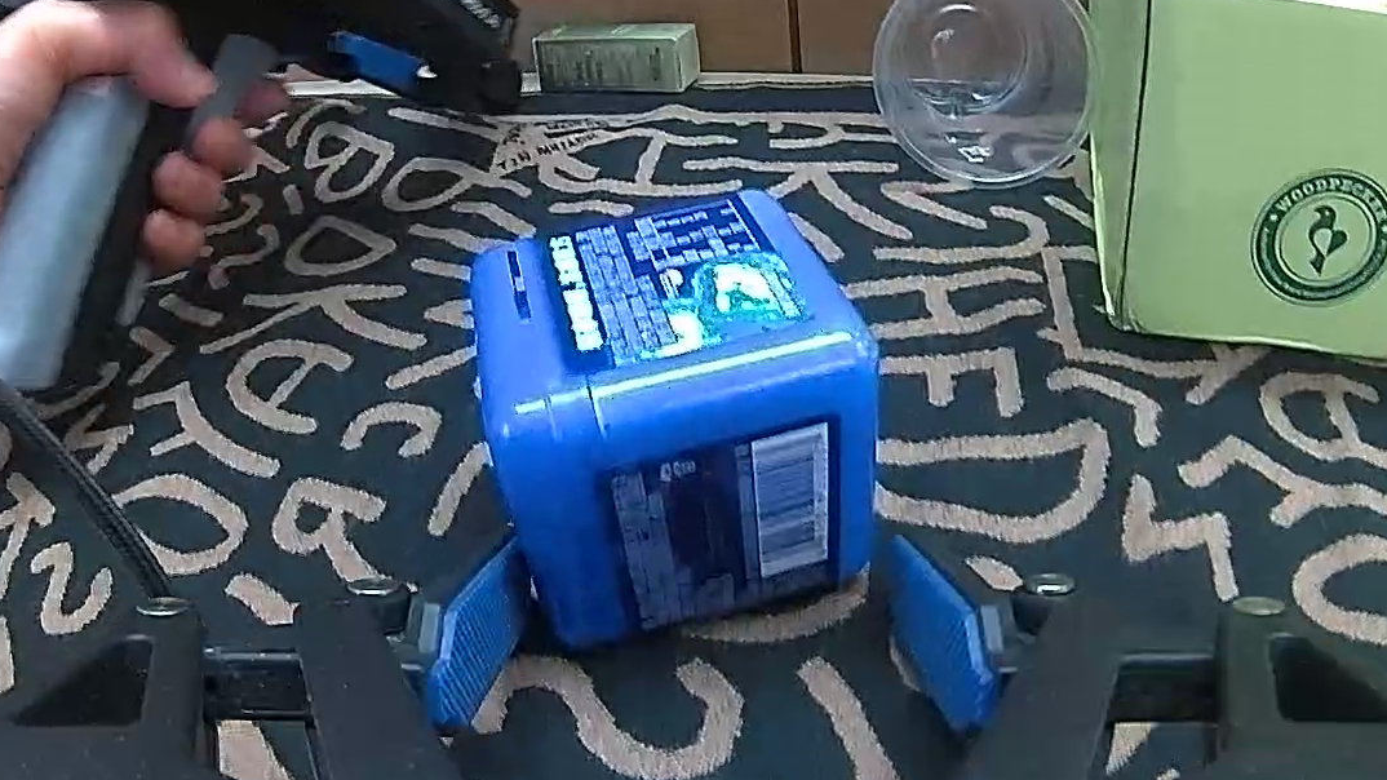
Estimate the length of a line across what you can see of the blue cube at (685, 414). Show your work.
Physical size ≈ 6.4 cm
Endpoints: (636, 215), (735, 611)
Size in pixels = √((735 − 636)² + (611 − 215)²) = 408 px
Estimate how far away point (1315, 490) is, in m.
0.168
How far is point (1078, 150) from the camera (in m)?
0.297
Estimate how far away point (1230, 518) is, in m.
0.166
